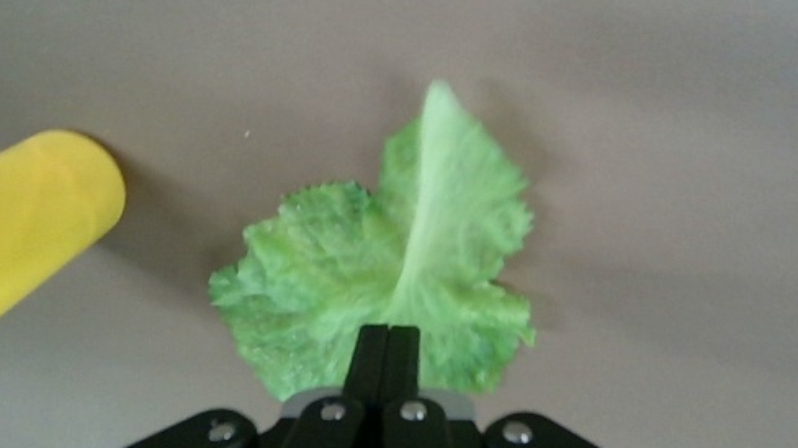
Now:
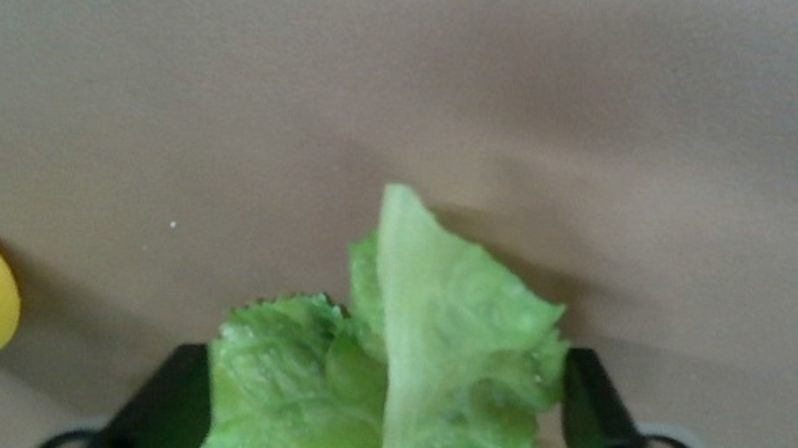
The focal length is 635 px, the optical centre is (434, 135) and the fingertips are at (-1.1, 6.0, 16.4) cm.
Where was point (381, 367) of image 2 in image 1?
[400, 222]
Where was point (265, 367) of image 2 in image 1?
[311, 234]
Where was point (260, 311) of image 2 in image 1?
[308, 194]
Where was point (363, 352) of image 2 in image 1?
[386, 215]
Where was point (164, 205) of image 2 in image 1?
[240, 119]
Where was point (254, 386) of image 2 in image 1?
[303, 246]
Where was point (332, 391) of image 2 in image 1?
[360, 246]
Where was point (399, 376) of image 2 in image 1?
[421, 211]
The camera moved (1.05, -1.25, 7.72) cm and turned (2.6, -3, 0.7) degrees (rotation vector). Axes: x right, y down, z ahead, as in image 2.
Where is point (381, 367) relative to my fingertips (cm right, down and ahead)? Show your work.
Match in image 1: (400, 222)
Lens distortion: small
Without the rotation = (400, 222) rotated by (-2.6, 3, -0.7) degrees = (434, 252)
Shift in y = 252 - 367 = -115 px
Pixels from centre = 252 - 135 = 117 px
Depth = (focal length * move down - pixels from centre * move ahead) / shift = (635 * (-1.25) - 117 * 7.72) / (-115) = (-793.75 - 903.24) / (-115) = -1696.99 / (-115) = 14.8 cm
Right of the camera = (x - centre x) * depth / focal length = (381 - 434) * 14.8 / 635 = -1.2 cm
Down from the camera = (y - centre y) * depth / focal length = (367 - 135) * 14.8 / 635 = 5.4 cm
Offset = (right, down, depth) - fingertips = (-1.2, 5.4, 14.8) - (-1.1, 6.0, 16.4) = (-0.1, -0.6, -1.6) cm
Between the fingers? yes
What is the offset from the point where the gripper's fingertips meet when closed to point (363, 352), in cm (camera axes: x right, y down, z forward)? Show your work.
Match in image 1: (386, 215)
Lens distortion: small
Without the rotation = (386, 215) rotated by (-2.6, 3, -0.7) degrees = (420, 245)
Shift in y = 245 - 352 = -107 px
Pixels from centre = 245 - 135 = 110 px
Depth = (focal length * move down - pixels from centre * move ahead) / shift = (635 * (-1.25) - 110 * 7.72) / (-107) = (-793.75 - 849.2) / (-107) = -1642.95 / (-107) = 15.4 cm
Right of the camera = (x - centre x) * depth / focal length = (363 - 434) * 15.4 / 635 = -1.7 cm
Down from the camera = (y - centre y) * depth / focal length = (352 - 135) * 15.4 / 635 = 5.3 cm
Offset = (right, down, depth) - fingertips = (-1.7, 5.3, 15.4) - (-1.1, 6.0, 16.4) = (-0.6, -0.7, -1.0) cm
Between the fingers? yes
